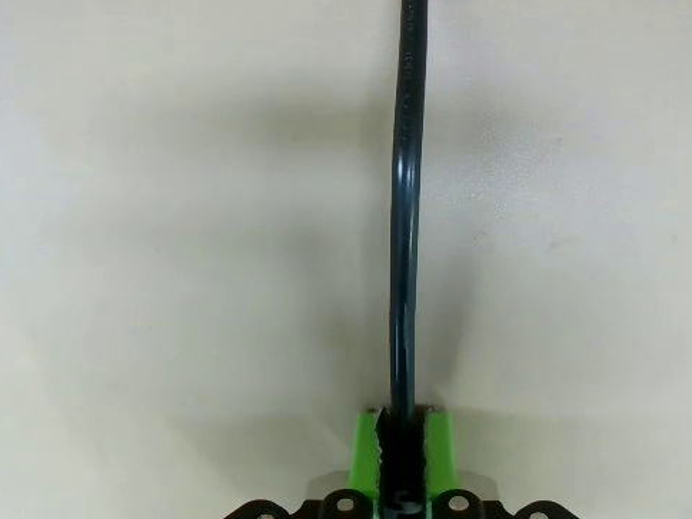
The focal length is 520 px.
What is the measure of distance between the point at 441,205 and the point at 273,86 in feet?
0.184

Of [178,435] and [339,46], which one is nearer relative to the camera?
[339,46]

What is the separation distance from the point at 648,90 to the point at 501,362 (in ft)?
0.297

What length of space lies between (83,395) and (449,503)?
5.30 inches

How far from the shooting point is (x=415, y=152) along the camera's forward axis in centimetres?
13.1

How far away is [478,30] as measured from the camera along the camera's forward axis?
12.7cm

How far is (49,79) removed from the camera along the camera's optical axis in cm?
14.3

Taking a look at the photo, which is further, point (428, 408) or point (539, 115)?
point (428, 408)

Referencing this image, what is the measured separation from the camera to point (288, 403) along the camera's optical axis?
15.6cm

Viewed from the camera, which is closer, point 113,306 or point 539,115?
point 539,115

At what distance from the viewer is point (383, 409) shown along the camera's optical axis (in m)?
0.151

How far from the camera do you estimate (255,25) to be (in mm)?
133

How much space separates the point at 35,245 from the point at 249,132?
0.282 ft

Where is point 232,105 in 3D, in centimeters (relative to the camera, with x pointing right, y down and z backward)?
(-3.2, -4.3, -13.9)

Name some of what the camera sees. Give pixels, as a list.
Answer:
- cable [408,206]

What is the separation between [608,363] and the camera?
0.141m

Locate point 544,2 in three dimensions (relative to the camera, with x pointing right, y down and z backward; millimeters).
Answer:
(52, -71, -122)

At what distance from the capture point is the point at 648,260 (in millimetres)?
133
